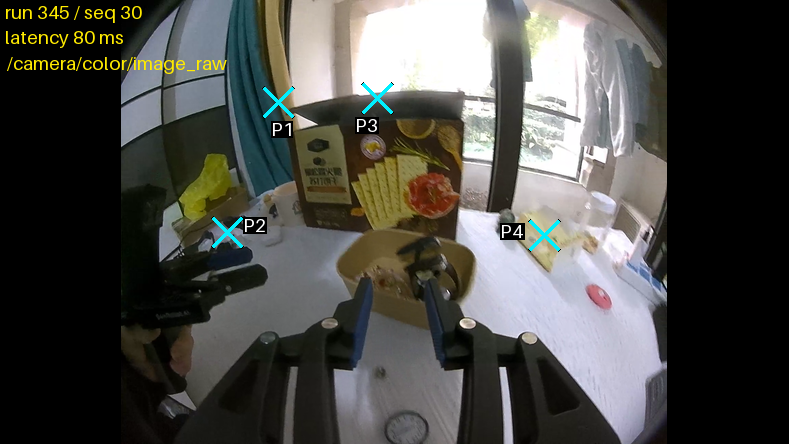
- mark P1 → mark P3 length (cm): 37.7
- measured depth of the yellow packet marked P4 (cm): 29.4
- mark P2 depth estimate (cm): 41.2
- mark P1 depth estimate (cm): 43.4
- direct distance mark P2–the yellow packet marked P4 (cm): 70.2
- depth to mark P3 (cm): 26.9
